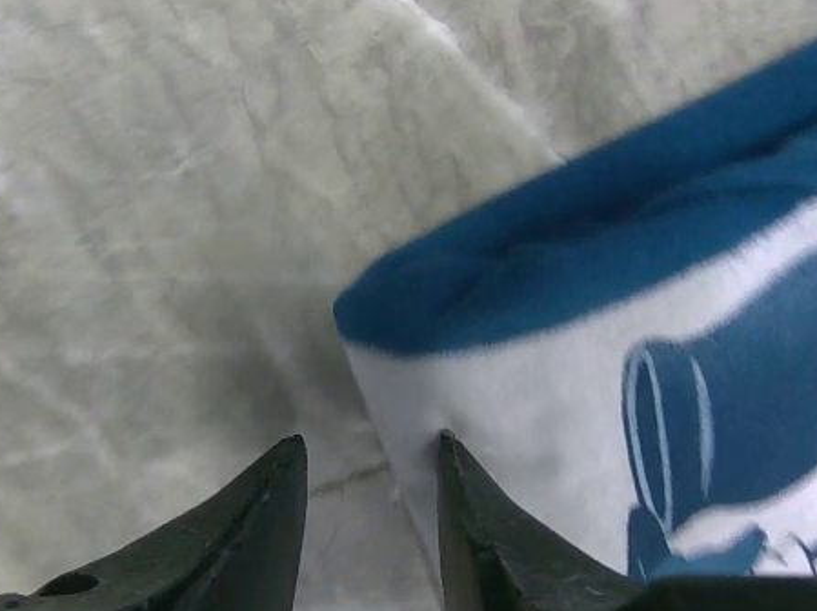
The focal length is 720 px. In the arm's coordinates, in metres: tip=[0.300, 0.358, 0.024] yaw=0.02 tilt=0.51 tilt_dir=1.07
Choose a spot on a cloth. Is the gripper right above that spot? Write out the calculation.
Cloth: at (690, 339)
Spot straight below the gripper: (357, 430)
Gap right in the image ≈ 0.055 m
Gap up in the image ≈ 0.030 m
Image right, in the arm's axes = (cos(yaw), sin(yaw)) = (cos(0.02), sin(0.02)) = (1.000, 0.020)
Image up, in the arm's axes = (-sin(yaw), cos(yaw)) = (-0.020, 1.000)
Move = gap right × image right + gap up × image up = 0.055 × (1.000, 0.020) + 0.030 × (-0.020, 1.000) = (0.054, 0.031) m
Goal = tip + move = (0.300, 0.358) + (0.054, 0.031) = (0.354, 0.389) m
Distance to move = √(0.054² + 0.031²) = 0.062 m
Lined up (within 0.02 m)? 0.062 ≥ 0.02, so no
